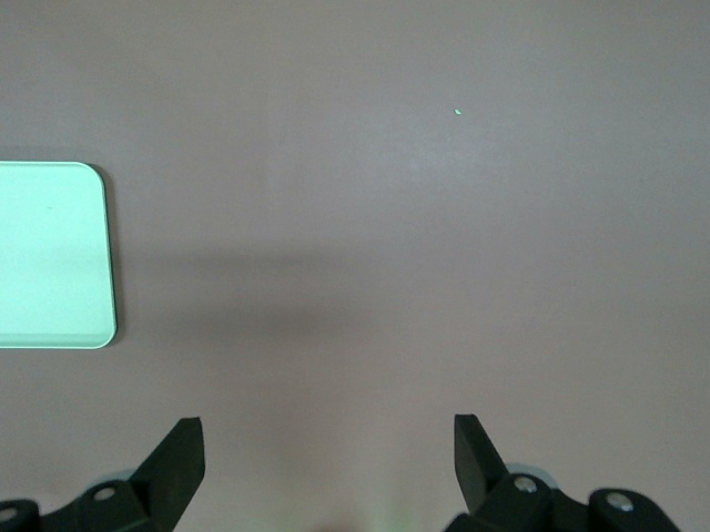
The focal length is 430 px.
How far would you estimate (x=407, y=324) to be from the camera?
62.2cm

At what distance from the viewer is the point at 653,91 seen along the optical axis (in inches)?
21.99

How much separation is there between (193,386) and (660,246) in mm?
705

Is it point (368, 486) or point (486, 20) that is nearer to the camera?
point (486, 20)

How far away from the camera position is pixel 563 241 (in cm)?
59.7

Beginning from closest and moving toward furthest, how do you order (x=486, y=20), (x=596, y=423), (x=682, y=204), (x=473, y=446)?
(x=473, y=446) → (x=486, y=20) → (x=682, y=204) → (x=596, y=423)

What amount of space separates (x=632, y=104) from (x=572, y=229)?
0.178m

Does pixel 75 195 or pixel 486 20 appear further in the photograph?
pixel 75 195

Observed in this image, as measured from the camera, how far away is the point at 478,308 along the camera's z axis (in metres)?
0.617

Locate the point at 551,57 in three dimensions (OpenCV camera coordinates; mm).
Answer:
(252, -274, 552)

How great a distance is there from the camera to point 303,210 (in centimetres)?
59.2

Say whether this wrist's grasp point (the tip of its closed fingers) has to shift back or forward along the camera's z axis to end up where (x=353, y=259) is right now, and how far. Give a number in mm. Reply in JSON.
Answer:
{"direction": "forward", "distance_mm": 441}

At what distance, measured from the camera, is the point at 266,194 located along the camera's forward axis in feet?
1.932

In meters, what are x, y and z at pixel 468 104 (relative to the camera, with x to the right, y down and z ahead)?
(0.146, -0.215, 0.564)

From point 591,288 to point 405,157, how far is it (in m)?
0.325

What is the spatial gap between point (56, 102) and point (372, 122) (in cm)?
42.3

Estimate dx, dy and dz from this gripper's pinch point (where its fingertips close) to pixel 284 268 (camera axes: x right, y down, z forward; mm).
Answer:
(-93, -58, 444)

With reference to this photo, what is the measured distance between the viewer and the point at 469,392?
0.641 metres

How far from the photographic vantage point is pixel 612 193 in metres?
0.584

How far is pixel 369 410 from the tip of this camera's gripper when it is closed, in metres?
0.510

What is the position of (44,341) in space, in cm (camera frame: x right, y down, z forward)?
(-46.3, 11.0, 62.9)

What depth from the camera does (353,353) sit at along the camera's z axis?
631 mm

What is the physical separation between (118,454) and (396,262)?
20.82 inches

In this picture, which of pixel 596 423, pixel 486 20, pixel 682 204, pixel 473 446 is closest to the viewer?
pixel 473 446

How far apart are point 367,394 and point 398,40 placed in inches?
19.42

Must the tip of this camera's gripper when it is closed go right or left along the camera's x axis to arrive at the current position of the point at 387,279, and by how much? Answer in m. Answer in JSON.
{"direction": "right", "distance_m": 0.053}

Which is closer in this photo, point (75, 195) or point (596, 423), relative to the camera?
point (75, 195)
